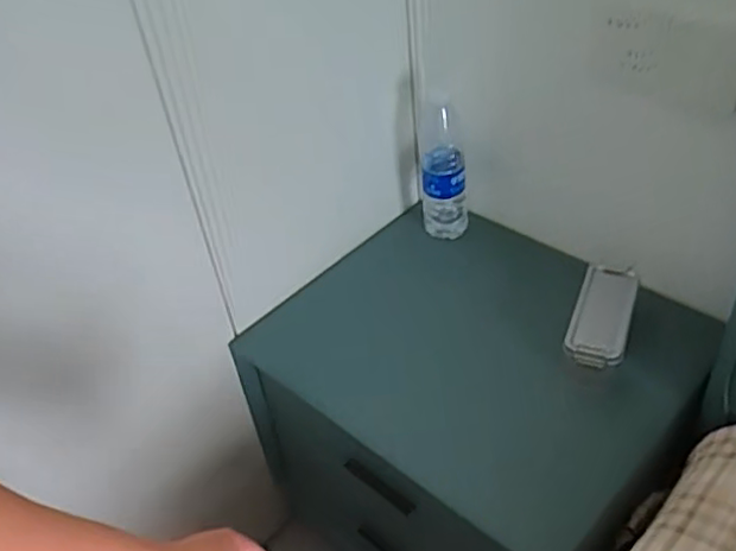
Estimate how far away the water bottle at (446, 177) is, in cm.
100.3
